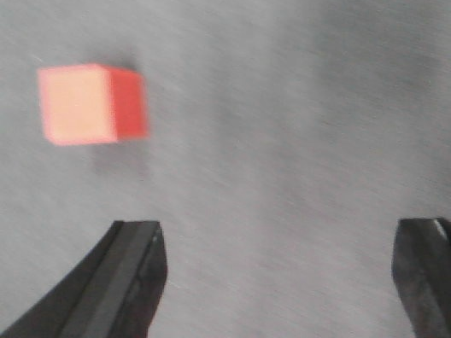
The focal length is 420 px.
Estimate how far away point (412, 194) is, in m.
0.21
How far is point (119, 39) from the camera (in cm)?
23.6
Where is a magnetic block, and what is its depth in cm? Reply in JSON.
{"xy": [91, 103], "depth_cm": 20.0}
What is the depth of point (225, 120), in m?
0.23
